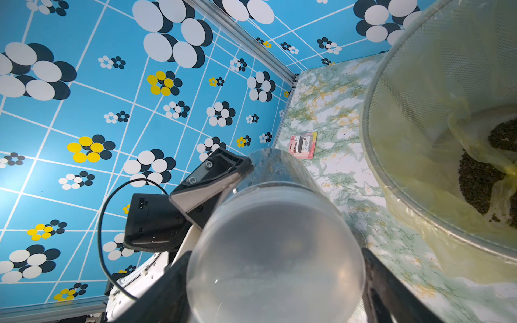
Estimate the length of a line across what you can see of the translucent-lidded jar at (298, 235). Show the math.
Physical size ~ 6.8 cm
Edges: (201, 235), (353, 235)
Apparent size = 353 - 201 = 152 px
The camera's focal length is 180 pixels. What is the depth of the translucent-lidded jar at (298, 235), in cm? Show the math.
Depth = focal length * physical size / apparent size = 180 * 6.8 / 152 = 8.1 cm
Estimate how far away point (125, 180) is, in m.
0.624
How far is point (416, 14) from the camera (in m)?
0.411
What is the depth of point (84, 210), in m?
0.582
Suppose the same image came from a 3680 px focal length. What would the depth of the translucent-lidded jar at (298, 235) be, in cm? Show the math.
Depth = focal length * physical size / apparent size = 3680 * 6.8 / 152 = 164.6 cm
